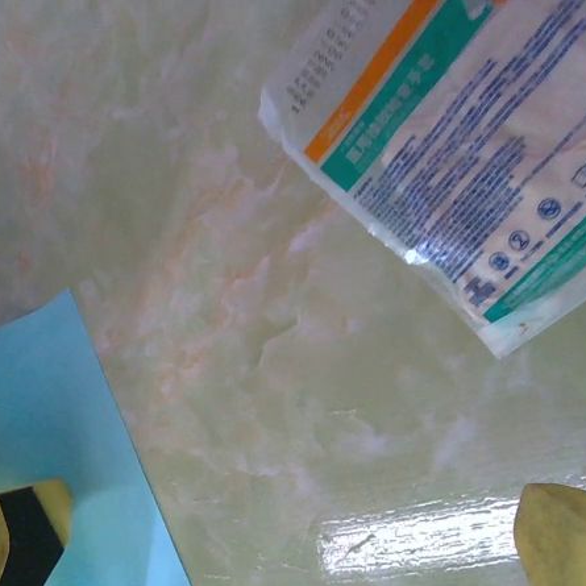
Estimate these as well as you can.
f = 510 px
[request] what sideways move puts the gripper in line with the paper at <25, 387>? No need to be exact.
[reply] 5 inches left
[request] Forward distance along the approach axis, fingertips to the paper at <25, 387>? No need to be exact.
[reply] 8 inches
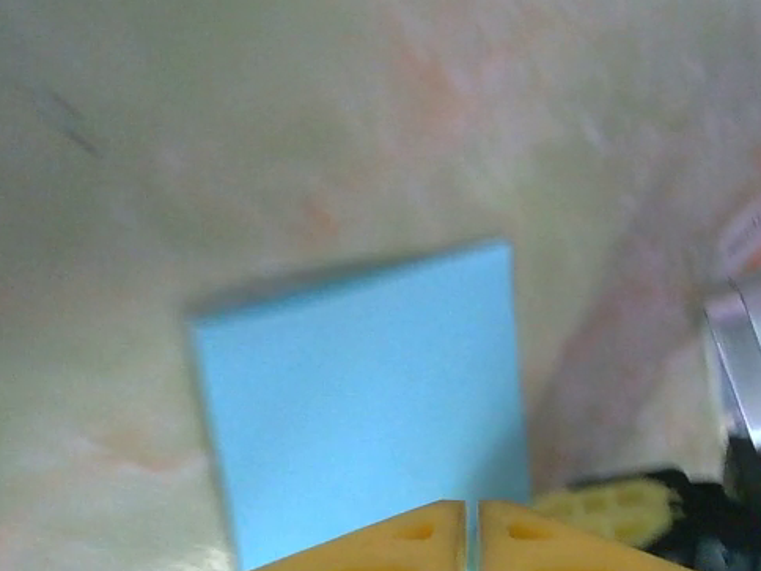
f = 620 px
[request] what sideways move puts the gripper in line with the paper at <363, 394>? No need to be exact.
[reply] 1 inch left
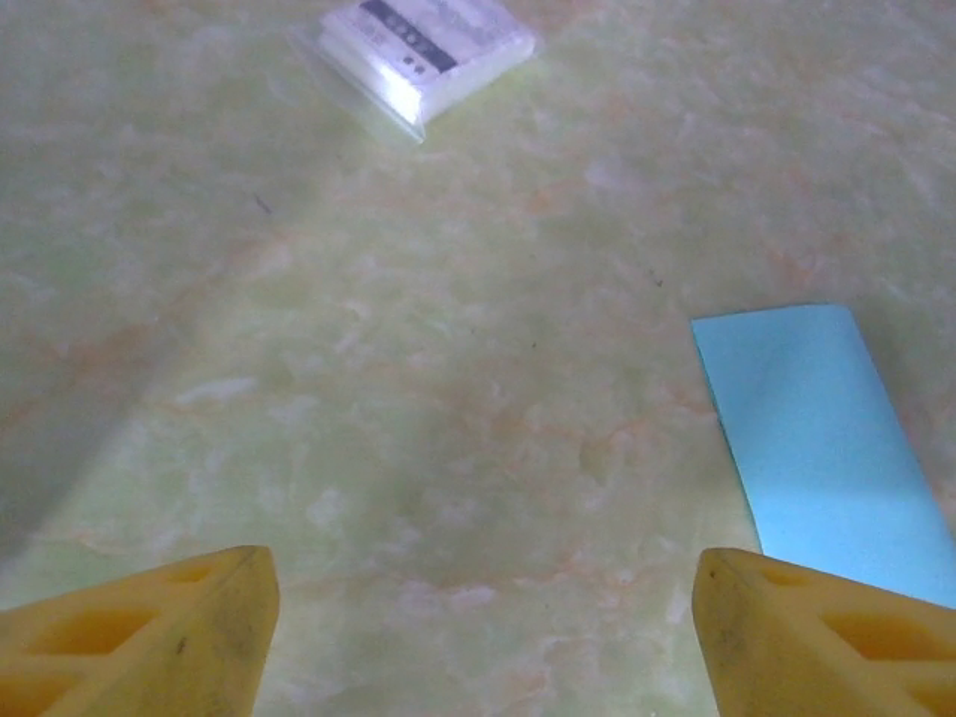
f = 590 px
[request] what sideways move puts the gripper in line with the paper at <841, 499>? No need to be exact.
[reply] 6 inches right
